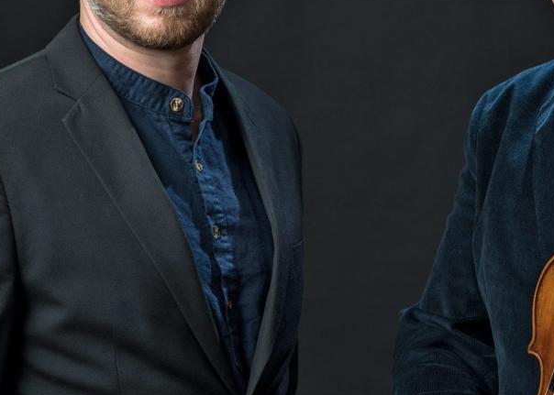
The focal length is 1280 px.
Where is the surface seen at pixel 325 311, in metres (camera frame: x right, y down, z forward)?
(0.16, 0.38, 4.30)

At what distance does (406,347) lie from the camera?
8.37 ft

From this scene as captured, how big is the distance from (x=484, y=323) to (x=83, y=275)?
814 millimetres

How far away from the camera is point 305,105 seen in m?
4.25

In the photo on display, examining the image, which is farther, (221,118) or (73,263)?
(221,118)

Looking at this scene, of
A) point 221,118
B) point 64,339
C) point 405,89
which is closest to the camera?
point 64,339

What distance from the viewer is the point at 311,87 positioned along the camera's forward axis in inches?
167

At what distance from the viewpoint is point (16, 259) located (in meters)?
2.25

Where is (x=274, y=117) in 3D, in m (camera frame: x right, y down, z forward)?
(-0.01, -0.18, 2.84)

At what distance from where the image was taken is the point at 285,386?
2.66 metres

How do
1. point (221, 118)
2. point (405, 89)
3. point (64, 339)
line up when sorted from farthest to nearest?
point (405, 89)
point (221, 118)
point (64, 339)

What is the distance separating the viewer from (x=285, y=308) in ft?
8.37

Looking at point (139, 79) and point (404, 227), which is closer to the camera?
point (139, 79)

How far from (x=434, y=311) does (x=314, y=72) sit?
179cm

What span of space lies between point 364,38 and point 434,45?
9.2 inches

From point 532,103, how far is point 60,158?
930 millimetres

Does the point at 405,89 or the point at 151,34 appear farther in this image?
the point at 405,89

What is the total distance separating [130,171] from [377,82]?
200cm

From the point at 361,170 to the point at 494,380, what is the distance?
180cm

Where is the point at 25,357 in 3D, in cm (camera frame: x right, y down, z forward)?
(-43, 28, 229)

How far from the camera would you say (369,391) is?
4.32m

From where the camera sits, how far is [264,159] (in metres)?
2.65

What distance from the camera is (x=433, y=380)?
2.46m
